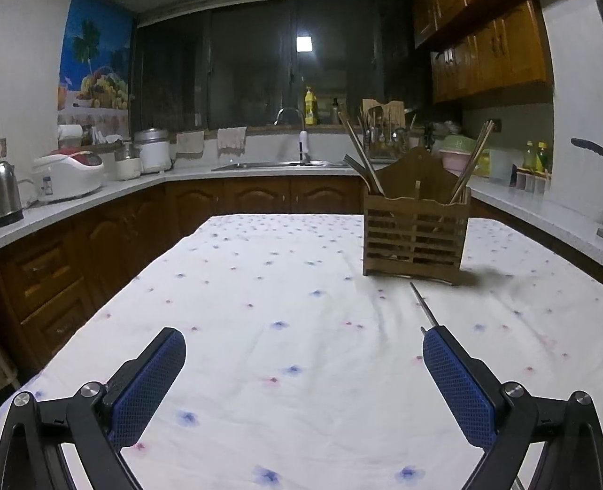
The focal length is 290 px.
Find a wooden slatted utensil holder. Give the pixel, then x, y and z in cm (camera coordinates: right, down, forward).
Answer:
(415, 238), at (15.2, -0.9, 36.6)

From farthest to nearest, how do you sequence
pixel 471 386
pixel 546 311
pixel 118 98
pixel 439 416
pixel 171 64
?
1. pixel 171 64
2. pixel 118 98
3. pixel 546 311
4. pixel 439 416
5. pixel 471 386

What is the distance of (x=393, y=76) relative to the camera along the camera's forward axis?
179.5cm

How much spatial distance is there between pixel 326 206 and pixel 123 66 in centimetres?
201.7

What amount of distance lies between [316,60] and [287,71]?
229mm

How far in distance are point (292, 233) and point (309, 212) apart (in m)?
0.880

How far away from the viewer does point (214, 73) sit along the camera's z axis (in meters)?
1.887

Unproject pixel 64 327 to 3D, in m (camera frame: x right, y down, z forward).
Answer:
(-0.819, 0.283, 0.719)

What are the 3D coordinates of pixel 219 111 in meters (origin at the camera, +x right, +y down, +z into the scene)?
(-0.622, -1.013, 1.979)

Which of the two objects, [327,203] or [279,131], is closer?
[327,203]

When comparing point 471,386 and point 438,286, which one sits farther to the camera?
point 438,286

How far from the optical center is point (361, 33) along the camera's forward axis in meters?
1.714

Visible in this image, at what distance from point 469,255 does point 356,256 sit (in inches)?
8.43

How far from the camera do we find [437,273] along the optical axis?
37.1 centimetres

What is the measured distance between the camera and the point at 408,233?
0.368 meters

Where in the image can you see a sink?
[278,165]

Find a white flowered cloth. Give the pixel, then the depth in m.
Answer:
(269,313), 0.315 m

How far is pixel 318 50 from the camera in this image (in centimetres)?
179.0

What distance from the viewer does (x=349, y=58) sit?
179.3 centimetres

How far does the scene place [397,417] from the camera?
0.177 metres
